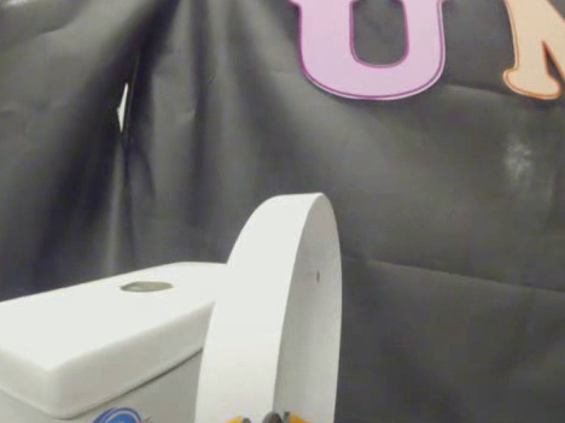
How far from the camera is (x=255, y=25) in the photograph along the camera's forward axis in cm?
79.8

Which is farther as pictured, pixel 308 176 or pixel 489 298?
pixel 308 176

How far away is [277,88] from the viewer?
2.562ft

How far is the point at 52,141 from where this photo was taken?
19.74 inches

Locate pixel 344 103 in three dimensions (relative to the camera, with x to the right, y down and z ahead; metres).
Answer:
(0.120, -0.245, 0.741)

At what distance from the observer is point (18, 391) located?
0.150 meters

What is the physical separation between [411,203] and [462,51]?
36.7cm

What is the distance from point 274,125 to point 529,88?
0.509 metres

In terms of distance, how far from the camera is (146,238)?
2.125 feet

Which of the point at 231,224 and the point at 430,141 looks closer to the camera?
the point at 430,141

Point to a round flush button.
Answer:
(145, 285)

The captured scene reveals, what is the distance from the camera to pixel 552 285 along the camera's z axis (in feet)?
1.947

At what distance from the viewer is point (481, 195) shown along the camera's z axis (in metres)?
0.651

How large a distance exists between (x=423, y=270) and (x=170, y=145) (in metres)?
0.521

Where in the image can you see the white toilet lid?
(274, 318)

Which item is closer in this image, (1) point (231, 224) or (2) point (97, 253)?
(2) point (97, 253)

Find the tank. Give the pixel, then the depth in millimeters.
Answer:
(74,341), 176 millimeters

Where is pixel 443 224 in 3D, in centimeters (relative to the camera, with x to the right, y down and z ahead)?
(28.6, 1.9, 66.6)

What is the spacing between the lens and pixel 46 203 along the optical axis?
0.497 meters

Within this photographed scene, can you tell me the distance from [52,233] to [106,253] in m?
0.106
